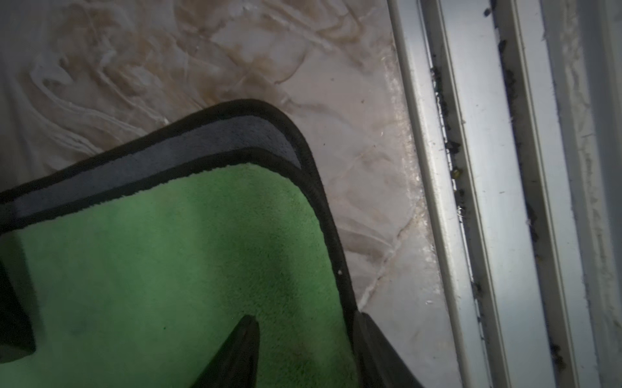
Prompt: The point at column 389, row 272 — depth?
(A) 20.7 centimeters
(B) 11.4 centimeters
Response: (B)

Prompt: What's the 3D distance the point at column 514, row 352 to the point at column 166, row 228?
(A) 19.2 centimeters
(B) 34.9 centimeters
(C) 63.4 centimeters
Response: (A)

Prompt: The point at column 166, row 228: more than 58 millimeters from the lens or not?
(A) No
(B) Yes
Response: (B)

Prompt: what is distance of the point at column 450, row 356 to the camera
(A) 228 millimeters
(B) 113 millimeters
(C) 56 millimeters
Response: (B)

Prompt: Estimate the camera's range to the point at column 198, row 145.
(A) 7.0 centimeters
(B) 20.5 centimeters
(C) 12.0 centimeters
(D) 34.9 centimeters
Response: (C)

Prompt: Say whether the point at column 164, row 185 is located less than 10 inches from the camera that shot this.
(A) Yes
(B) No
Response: (A)

